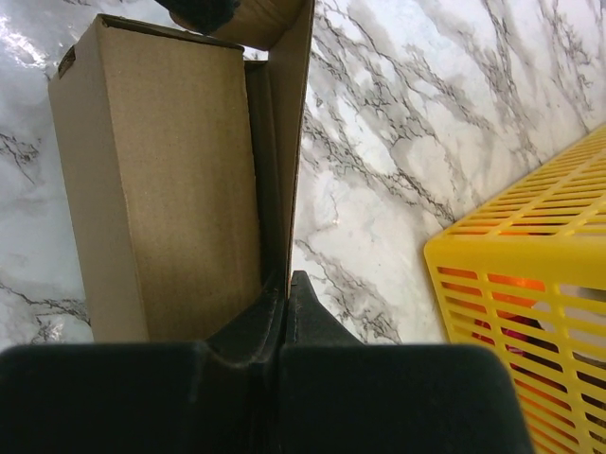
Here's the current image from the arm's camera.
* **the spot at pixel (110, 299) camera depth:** 14.9 cm
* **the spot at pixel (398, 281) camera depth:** 31.1 cm
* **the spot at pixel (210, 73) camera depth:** 12.8 cm
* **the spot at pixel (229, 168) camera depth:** 13.5 cm
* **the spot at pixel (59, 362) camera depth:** 3.3 cm
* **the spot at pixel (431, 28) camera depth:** 31.6 cm
